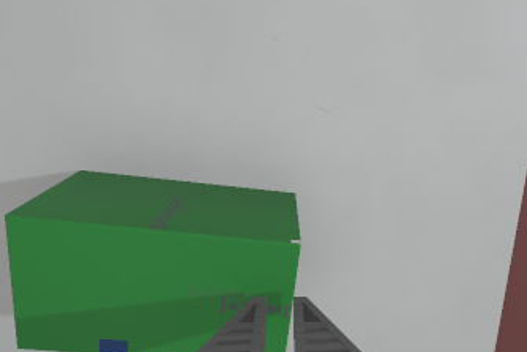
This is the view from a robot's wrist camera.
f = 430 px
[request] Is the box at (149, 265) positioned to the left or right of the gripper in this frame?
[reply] left
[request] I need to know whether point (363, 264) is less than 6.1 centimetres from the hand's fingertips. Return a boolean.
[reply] false
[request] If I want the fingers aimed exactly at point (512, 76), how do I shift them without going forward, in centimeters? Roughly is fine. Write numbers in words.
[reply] right by ten centimetres / up by eight centimetres
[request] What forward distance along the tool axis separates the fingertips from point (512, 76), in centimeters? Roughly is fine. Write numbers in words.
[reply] six centimetres
